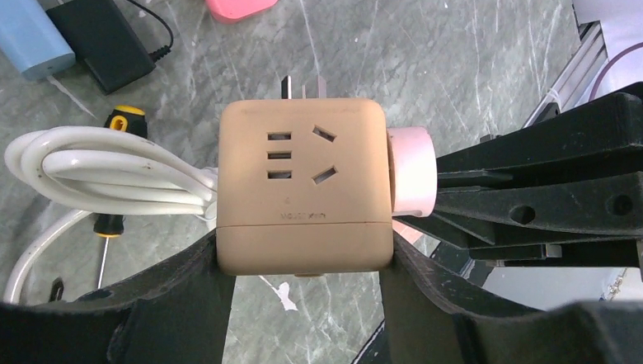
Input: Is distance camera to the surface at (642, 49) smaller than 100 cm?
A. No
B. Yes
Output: B
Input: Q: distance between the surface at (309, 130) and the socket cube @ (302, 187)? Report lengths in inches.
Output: 0.7 in
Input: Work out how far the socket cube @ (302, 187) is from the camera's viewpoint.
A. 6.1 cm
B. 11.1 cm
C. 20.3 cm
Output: B
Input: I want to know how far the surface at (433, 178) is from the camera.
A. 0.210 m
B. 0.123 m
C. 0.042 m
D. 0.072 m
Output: B
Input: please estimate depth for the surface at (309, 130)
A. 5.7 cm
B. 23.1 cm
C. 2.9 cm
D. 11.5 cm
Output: D
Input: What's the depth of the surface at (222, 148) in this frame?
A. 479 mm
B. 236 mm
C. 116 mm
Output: C
